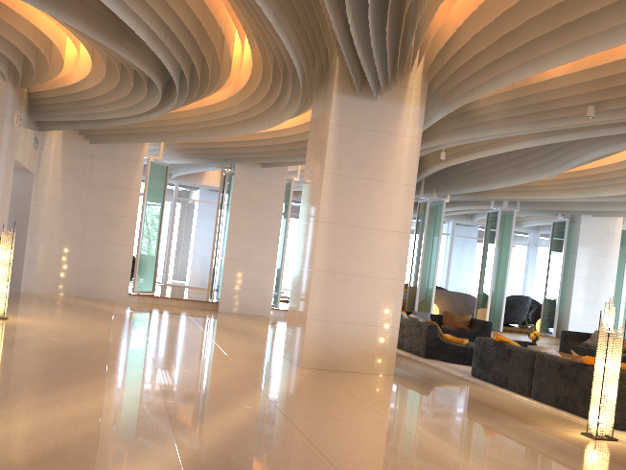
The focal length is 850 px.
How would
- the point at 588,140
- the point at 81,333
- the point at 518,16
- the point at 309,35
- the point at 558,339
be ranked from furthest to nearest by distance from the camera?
the point at 558,339 → the point at 588,140 → the point at 81,333 → the point at 309,35 → the point at 518,16

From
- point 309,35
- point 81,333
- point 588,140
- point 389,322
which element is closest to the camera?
point 309,35

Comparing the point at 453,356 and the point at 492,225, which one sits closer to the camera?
the point at 453,356

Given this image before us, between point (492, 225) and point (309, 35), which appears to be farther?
point (492, 225)

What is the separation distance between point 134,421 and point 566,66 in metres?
6.69

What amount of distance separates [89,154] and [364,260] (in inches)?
425

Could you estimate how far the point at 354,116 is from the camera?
35.9 feet

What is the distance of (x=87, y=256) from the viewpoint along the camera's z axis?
19.8 meters

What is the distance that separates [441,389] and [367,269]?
1860mm

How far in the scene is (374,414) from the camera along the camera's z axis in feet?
25.4

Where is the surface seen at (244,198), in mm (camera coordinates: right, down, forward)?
(-1604, -865, 20293)

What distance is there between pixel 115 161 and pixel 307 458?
1530cm

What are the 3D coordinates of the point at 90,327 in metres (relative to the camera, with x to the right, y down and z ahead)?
(-3.34, 1.40, 12.92)

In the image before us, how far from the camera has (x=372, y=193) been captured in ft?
36.1

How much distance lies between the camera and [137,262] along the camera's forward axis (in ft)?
65.8

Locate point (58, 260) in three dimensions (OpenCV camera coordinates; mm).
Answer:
(-5770, 590, 19646)

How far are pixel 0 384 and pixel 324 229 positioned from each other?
474 centimetres

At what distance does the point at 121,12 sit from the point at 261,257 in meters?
12.1

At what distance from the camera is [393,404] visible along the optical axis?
853 cm

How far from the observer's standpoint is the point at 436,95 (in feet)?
37.1

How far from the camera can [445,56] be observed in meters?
10.00

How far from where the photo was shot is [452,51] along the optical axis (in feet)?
31.5

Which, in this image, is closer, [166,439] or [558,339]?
[166,439]
